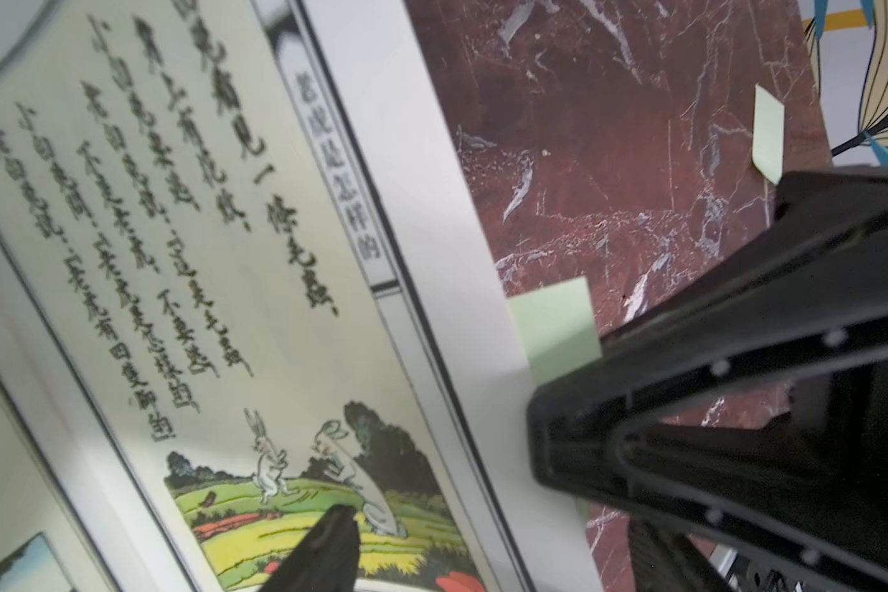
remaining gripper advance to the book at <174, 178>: 0.010 m
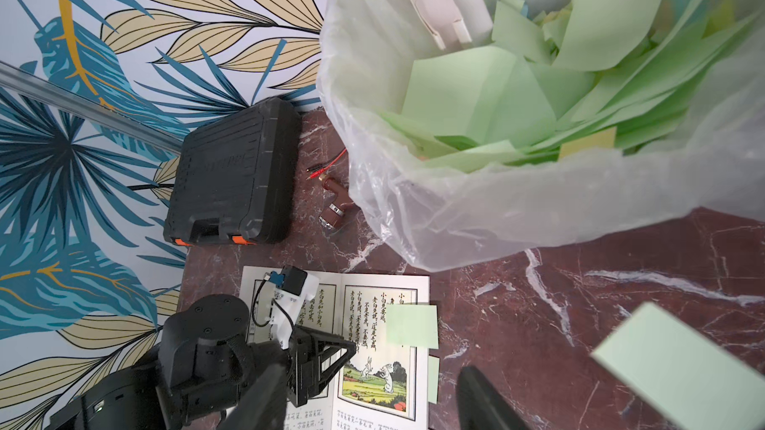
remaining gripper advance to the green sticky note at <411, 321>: 0.239 m
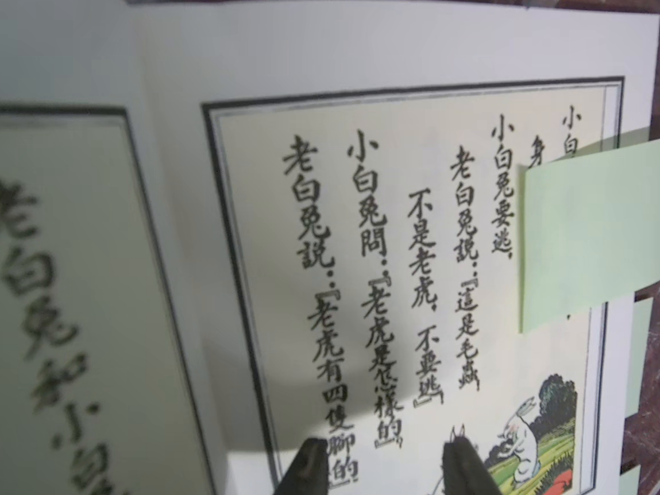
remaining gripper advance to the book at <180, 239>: 0.013 m
